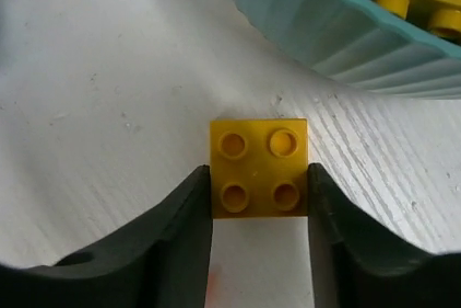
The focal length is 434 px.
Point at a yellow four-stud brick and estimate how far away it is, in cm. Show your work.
Position in the image: (259, 169)
Edge pixels: (210, 168), (307, 168)
Size in pixels = 307 - 210 = 97 px
Real size ≈ 3.0 cm
Depth = focal length × real size / size in pixels = 434 × 3.0 / 97 = 13.4 cm
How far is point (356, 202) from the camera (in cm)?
15.9
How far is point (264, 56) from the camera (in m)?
0.157
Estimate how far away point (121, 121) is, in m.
0.151
